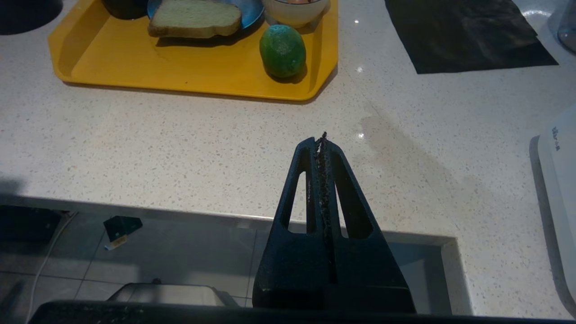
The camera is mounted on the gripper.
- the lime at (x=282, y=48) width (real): 0.06m
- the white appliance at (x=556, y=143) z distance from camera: 0.34m
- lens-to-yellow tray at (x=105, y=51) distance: 0.46m
